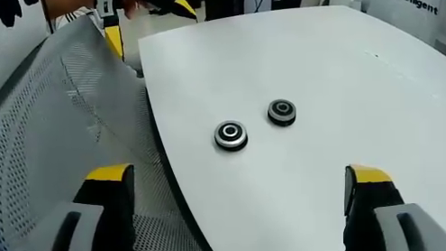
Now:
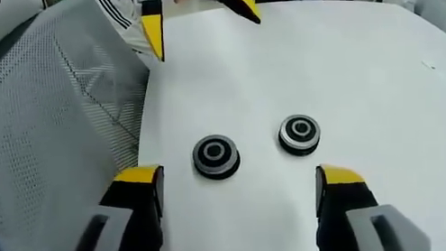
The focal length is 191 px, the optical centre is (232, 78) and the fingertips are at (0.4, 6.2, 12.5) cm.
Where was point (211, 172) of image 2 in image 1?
[230, 145]
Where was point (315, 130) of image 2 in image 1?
[292, 108]
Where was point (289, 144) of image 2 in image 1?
[276, 118]
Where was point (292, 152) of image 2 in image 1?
[278, 123]
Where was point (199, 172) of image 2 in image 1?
[220, 147]
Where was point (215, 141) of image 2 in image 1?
[229, 124]
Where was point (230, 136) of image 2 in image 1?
[233, 121]
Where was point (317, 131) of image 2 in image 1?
[293, 108]
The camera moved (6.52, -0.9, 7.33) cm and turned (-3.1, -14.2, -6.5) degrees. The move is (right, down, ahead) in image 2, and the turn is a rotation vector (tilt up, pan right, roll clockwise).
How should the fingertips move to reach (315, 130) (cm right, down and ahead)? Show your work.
Match in image 1: (292, 108)
Lens distortion: too large to triangulate
Estimated depth ≈ 17.3 cm
Right of the camera ≈ 8.3 cm
Down from the camera ≈ 5.2 cm
From the fingertips = (right, down, depth) - fingertips = (8.3, 5.2, 17.3) - (0.4, 6.2, 12.5) = (7.9, -1.0, 4.8) cm
Between the fingers? no
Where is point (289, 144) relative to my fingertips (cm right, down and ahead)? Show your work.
Match in image 1: (276, 118)
Lens distortion: small
With the camera's turn undone = (276, 118) rotated by (3.1, 14.2, 6.5) degrees = (324, 118)
Parallax in x = 324 - 289 = 35 px
Pixels from centre = 324 - 232 = 92 px
Depth = (focal length * move right - pixels from centre * move ahead) / parallax = (191 * 6.52 - 92 * 7.33) / 35 = (1245.32 - 674.36) / 35 = 570.96 / 35 = 16.3 cm
Right of the camera ≈ 5.2 cm
Down from the camera ≈ 6.1 cm
From the fingertips = (right, down, depth) - fingertips = (5.2, 6.1, 16.3) - (0.4, 6.2, 12.5) = (4.8, -0.1, 3.8) cm
Between the fingers? no
